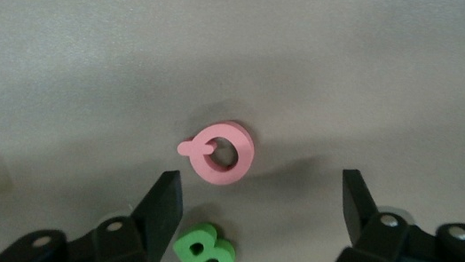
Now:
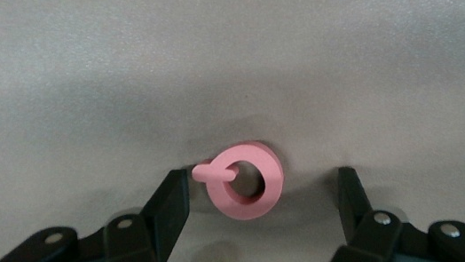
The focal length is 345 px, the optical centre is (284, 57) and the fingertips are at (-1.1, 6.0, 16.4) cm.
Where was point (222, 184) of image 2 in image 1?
[202, 156]
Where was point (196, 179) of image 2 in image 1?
[181, 154]
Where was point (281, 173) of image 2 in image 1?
[252, 147]
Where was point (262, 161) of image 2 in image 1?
[235, 137]
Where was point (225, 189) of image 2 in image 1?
[206, 161]
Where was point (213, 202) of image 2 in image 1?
[196, 171]
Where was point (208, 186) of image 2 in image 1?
[192, 158]
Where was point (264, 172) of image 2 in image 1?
[237, 146]
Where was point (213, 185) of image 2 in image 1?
[195, 157]
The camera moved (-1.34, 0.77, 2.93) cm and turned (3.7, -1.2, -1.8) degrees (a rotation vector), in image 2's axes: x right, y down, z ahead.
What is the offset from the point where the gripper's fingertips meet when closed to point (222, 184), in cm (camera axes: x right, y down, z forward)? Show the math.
In image 1: (202, 156)
Lens distortion: small
Corrected for the turn = (202, 156) rotated by (-3.7, 1.2, 1.8) degrees = (205, 177)
Shift in x = 205 − 222 = -17 px
Pixels from centre = 205 − 284 = -79 px
Depth = (focal length × move right − pixels from centre × move ahead) ÷ shift = (345 × (-1.34) − (-79) × 2.93) ÷ (-17) = (-462.3 − (-231.47)) ÷ (-17) = -230.83 ÷ (-17) = 13.6 cm
Right of the camera = (x − centre x) × depth ÷ focal length = (222 − 284) × 13.6 ÷ 345 = -2.4 cm
Down from the camera = (y − centre y) × depth ÷ focal length = (184 − 57) × 13.6 ÷ 345 = 5.0 cm
From the fingertips = (right, down, depth) − fingertips = (-2.4, 5.0, 13.6) − (-1.1, 6.0, 16.4) = (-1.3, -1.0, -2.8) cm
Between the fingers? maybe
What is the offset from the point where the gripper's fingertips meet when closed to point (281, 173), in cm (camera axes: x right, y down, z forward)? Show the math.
In image 1: (252, 147)
Lens distortion: small
Corrected for the turn = (252, 147) rotated by (-3.7, 1.2, 1.8) degrees = (256, 170)
Shift in x = 256 − 281 = -25 px
Pixels from centre = 256 − 284 = -28 px
Depth = (focal length × move right − pixels from centre × move ahead) ÷ shift = (345 × (-1.34) − (-28) × 2.93) ÷ (-25) = (-462.3 − (-82.04)) ÷ (-25) = -380.26 ÷ (-25) = 15.2 cm
Right of the camera = (x − centre x) × depth ÷ focal length = (281 − 284) × 15.2 ÷ 345 = -0.1 cm
Down from the camera = (y − centre y) × depth ÷ focal length = (173 − 57) × 15.2 ÷ 345 = 5.1 cm
From the fingertips = (right, down, depth) − fingertips = (-0.1, 5.1, 15.2) − (-1.1, 6.0, 16.4) = (1.0, -0.9, -1.2) cm
Between the fingers? yes
